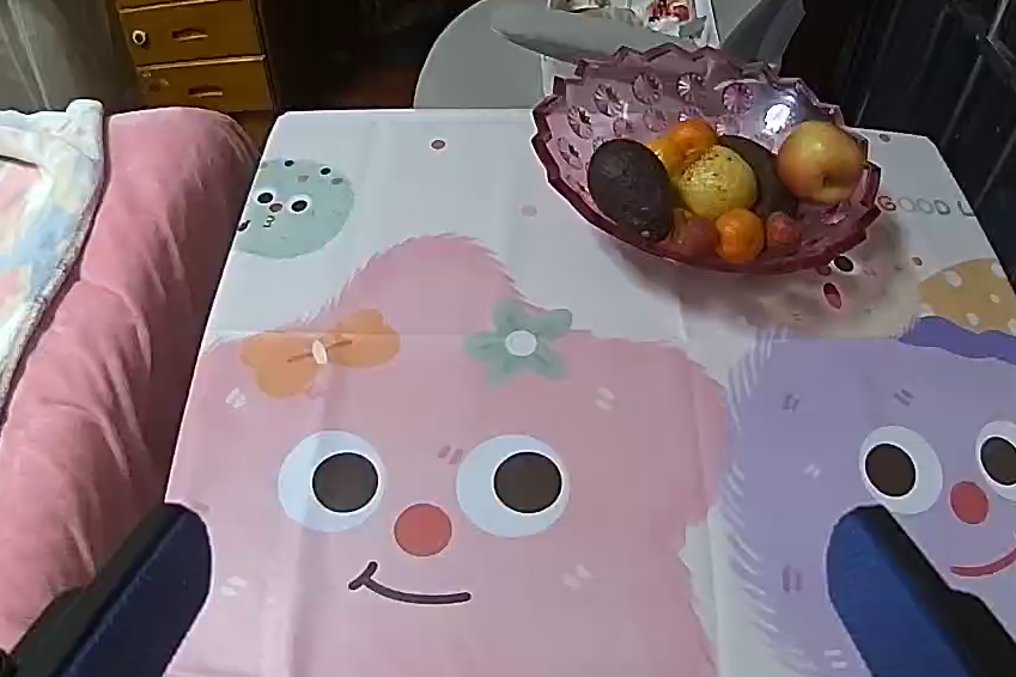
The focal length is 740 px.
**Gust hitting the apple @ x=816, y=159 on its outward-facing side: would it move right or left in the photo?**
left

**If this photo were printed on thin paper and held up to a light, would the dark avocado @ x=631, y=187 look to the left or right of the apple when seen from the back?**
right

**Would the centre of the photo get closer to the small orange @ x=743, y=235 if the small orange @ x=743, y=235 were nudged slightly leftward?**
yes

